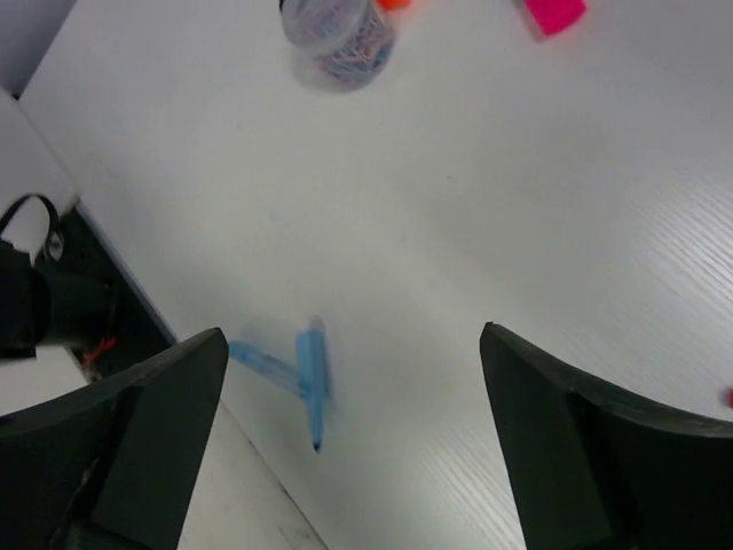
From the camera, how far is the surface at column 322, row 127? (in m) 0.330 meters
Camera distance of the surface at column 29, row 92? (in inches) 18.7 inches
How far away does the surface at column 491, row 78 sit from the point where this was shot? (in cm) 28.5 centimeters
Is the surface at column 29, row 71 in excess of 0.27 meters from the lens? yep
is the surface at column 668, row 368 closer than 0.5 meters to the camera yep
